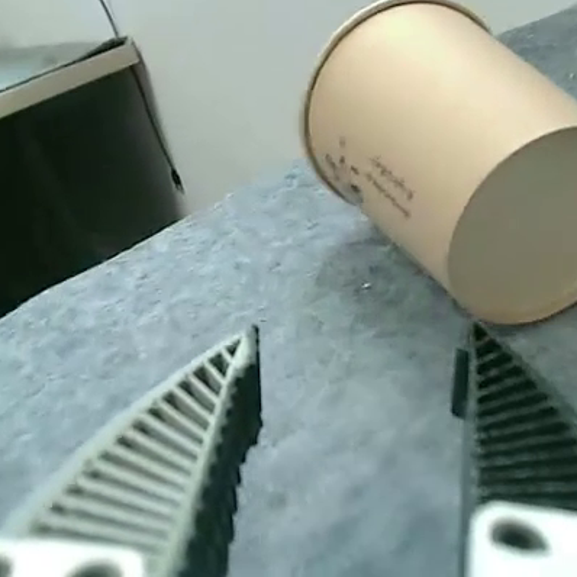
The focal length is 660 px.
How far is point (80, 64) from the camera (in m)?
0.707
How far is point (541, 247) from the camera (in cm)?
15.2
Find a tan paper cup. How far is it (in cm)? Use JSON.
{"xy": [483, 170], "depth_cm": 13.8}
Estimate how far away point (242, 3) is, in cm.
54.3
